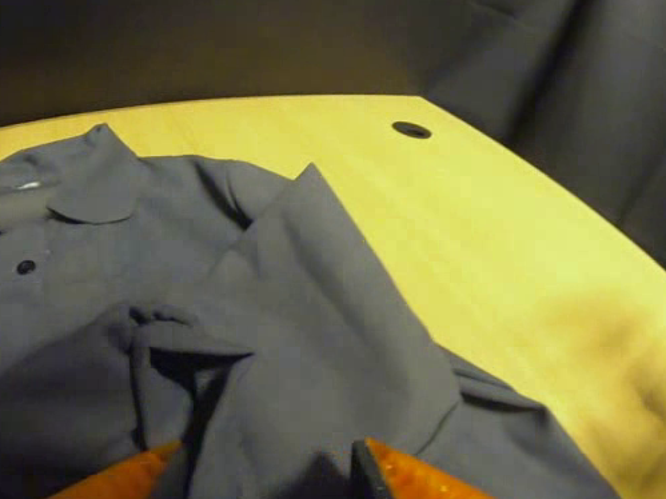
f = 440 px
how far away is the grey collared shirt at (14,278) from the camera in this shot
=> around 22.0 centimeters
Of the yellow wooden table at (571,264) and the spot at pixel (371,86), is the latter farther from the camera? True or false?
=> true
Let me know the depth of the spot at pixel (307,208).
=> around 28.2 centimeters
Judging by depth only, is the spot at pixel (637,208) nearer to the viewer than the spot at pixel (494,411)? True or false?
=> false
